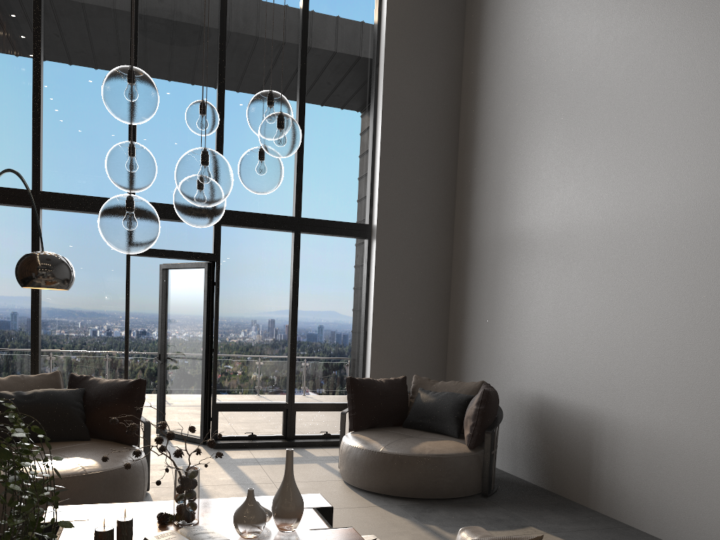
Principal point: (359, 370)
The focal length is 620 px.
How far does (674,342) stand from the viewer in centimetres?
411

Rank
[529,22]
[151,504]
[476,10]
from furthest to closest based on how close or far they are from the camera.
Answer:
1. [476,10]
2. [529,22]
3. [151,504]

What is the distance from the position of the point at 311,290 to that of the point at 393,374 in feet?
4.37

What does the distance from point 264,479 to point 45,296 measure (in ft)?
9.62

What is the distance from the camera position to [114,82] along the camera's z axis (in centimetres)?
261

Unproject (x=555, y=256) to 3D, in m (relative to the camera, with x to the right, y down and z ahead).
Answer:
(1.70, -0.99, 5.34)

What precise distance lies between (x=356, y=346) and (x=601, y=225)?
3171 mm

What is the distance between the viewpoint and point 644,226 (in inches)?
173

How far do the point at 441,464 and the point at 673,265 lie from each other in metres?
2.18

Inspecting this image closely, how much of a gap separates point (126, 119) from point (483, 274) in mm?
4455

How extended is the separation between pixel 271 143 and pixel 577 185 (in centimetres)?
334

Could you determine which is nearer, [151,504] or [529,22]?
[151,504]

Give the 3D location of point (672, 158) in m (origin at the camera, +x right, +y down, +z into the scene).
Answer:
(2.11, -1.43, 4.16)

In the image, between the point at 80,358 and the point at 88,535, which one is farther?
the point at 80,358

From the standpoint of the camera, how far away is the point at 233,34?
6460mm

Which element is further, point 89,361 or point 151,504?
point 89,361

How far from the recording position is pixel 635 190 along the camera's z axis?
447 cm

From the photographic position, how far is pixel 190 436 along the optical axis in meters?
6.81

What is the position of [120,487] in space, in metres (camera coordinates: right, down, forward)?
(-1.57, 0.77, 4.03)

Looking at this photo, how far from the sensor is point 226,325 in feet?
21.9

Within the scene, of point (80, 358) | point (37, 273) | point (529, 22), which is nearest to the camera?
point (37, 273)

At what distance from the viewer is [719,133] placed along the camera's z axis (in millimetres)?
3813

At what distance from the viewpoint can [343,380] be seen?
23.5 feet
